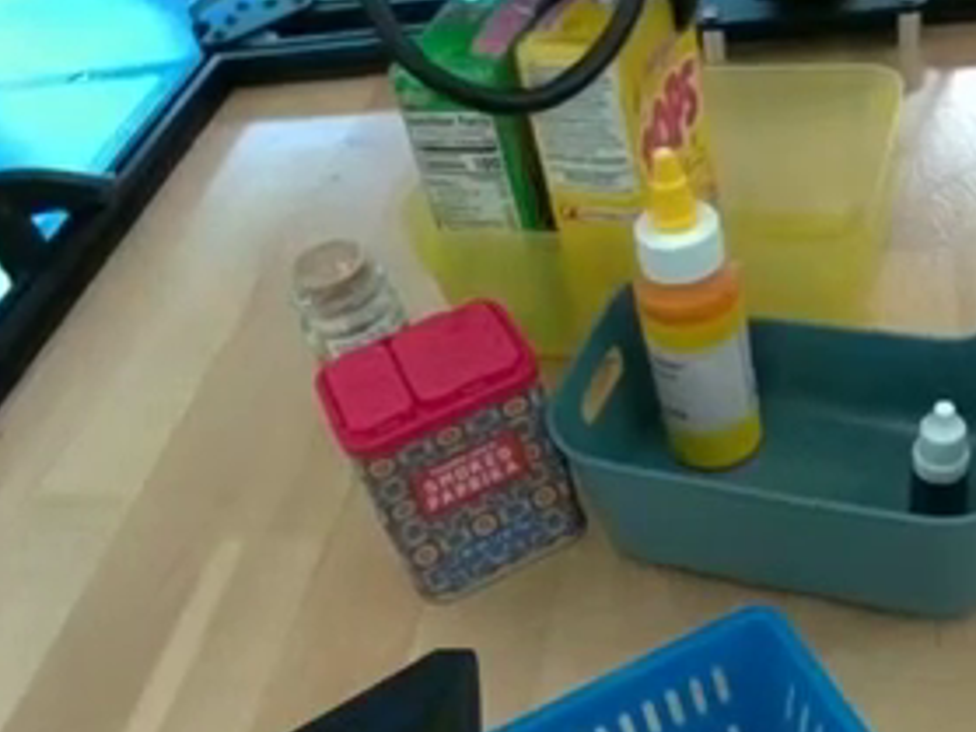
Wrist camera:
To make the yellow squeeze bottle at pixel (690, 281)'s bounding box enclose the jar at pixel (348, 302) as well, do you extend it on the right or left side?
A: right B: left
B
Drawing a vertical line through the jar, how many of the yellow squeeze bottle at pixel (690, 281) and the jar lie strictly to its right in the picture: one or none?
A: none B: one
B
